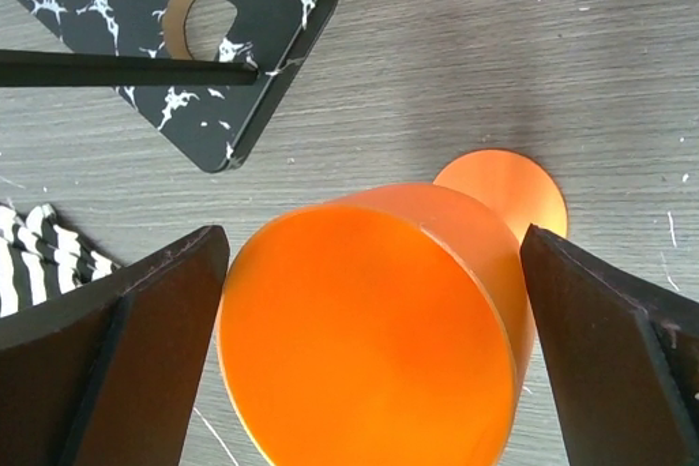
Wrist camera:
Give me the side offset to the striped cloth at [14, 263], measured from the fingertips. (in millimetres)
Answer:
For the striped cloth: 286 mm to the left.
How far forward is the striped cloth, measured from the fingertips along where the gripper points (millimetres)?
Answer:
Looks like 131 mm.
